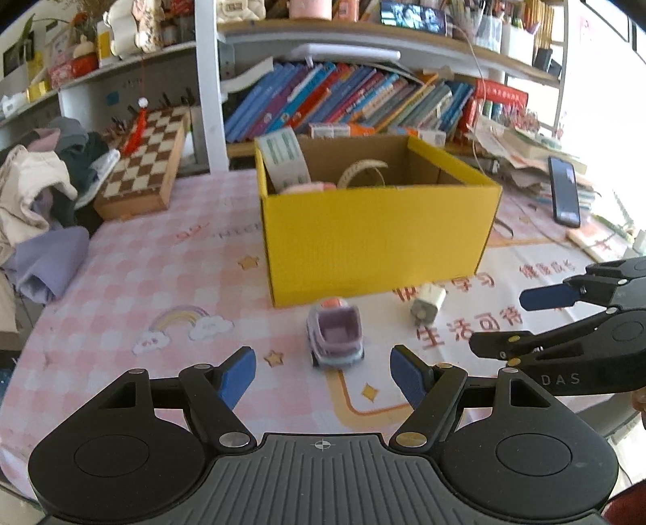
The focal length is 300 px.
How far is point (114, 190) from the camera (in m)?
0.419
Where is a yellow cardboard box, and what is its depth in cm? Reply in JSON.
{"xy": [376, 238], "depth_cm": 26.0}
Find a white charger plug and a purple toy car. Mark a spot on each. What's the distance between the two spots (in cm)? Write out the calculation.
White charger plug: at (428, 308), depth: about 26.2 cm
Purple toy car: at (335, 337), depth: about 22.6 cm
Offset across the image: about 8.8 cm
Depth offset = 26.2 - 22.6 = 3.6 cm
Straight-line distance = sqrt(offset across the image^2 + depth offset^2) = sqrt(8.8^2 + 3.6^2) = 9.5 cm
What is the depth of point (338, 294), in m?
0.294
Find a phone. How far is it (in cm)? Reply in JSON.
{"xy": [563, 194], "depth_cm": 46.7}
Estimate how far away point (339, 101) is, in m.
0.611
